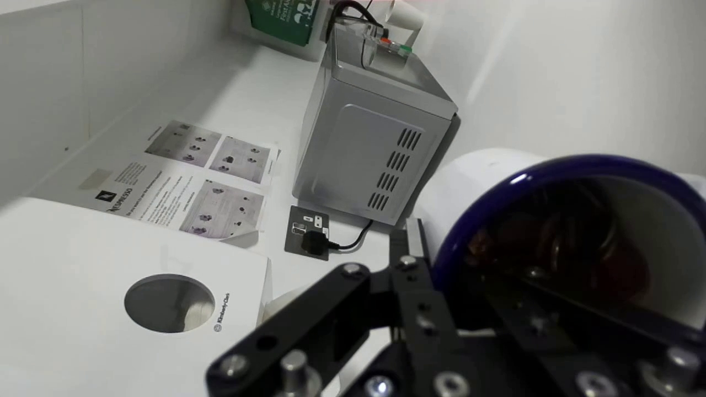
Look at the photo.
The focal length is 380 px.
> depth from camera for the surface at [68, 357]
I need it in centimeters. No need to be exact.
31 centimeters.
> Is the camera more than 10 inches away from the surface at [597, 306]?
No.
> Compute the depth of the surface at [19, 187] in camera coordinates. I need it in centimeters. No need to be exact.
56 centimeters.
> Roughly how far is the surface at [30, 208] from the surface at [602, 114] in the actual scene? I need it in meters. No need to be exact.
0.62 meters.
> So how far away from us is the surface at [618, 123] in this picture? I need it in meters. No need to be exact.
0.38 meters.
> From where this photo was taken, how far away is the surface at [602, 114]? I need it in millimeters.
402 millimeters.
